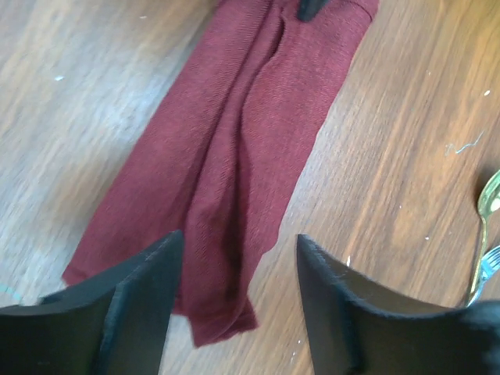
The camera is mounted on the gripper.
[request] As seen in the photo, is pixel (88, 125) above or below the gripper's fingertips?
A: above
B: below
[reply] A
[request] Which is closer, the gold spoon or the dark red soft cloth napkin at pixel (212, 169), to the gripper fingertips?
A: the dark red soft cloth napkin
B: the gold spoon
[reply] A
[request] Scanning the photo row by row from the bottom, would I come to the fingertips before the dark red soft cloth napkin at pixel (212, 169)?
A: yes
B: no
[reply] A
